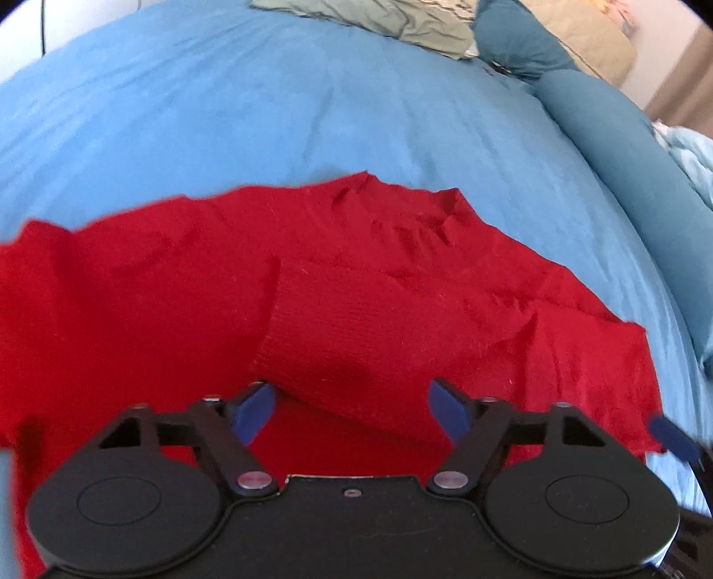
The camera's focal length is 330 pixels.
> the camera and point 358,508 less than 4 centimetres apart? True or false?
false
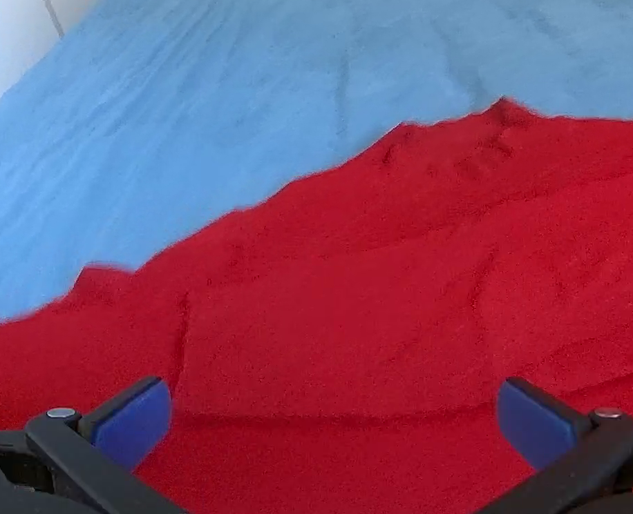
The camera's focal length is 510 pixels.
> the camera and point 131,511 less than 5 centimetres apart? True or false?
false
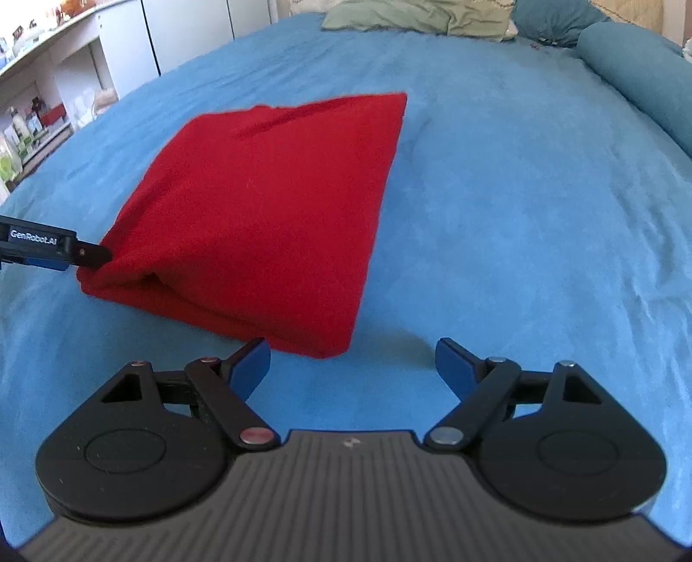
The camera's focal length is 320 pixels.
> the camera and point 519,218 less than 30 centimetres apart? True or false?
true
